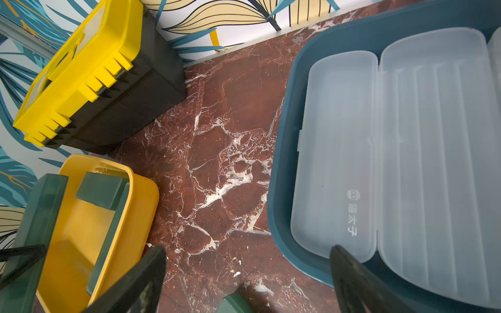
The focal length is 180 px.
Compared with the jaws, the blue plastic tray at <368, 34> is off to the right.
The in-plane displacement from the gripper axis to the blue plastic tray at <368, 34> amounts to 14 cm to the right and 11 cm up.
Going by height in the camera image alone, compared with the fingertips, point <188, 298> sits lower.
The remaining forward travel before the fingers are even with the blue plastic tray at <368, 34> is 17 cm.
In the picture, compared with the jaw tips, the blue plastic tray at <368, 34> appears higher.
